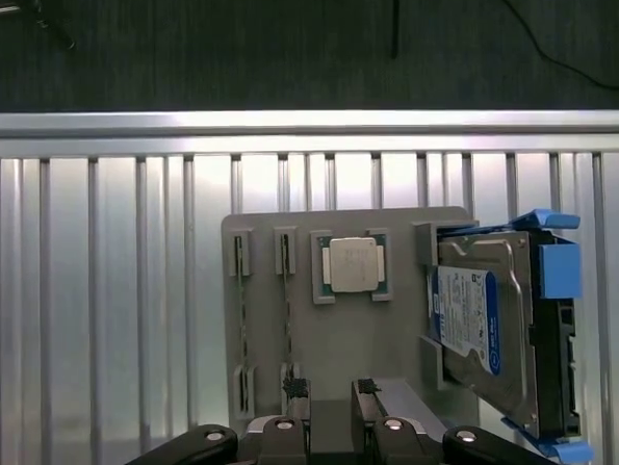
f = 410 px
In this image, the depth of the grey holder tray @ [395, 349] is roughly 13 inches.
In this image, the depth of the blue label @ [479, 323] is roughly 10 inches.
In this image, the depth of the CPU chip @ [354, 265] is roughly 13 inches.
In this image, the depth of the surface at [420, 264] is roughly 14 inches.
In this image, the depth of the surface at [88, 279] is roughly 13 inches.
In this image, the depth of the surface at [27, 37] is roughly 47 inches.
